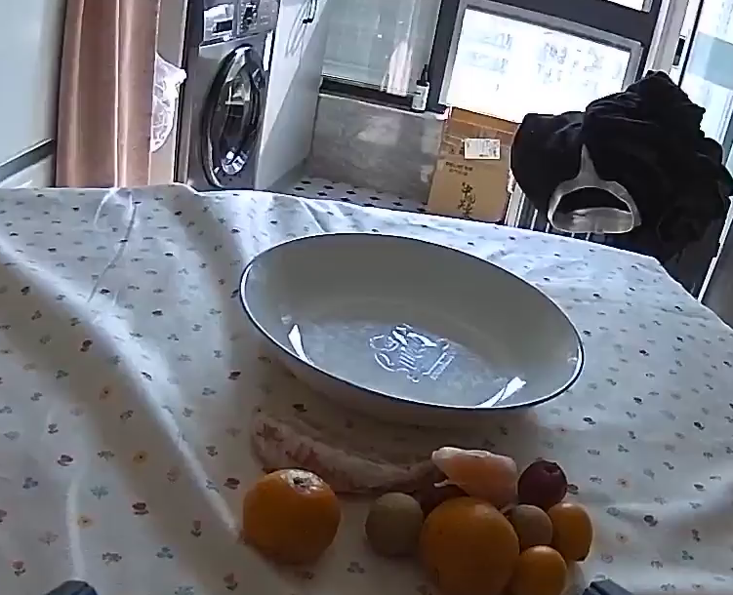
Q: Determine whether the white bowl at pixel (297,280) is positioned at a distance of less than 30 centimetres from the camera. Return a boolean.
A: false
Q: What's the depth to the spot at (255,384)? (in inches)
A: 15.6 inches
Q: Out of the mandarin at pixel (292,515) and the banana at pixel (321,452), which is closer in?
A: the mandarin
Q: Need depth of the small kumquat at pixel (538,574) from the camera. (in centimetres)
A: 28.1 centimetres
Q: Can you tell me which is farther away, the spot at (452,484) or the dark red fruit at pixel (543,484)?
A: the dark red fruit at pixel (543,484)
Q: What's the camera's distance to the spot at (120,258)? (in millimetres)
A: 504 millimetres
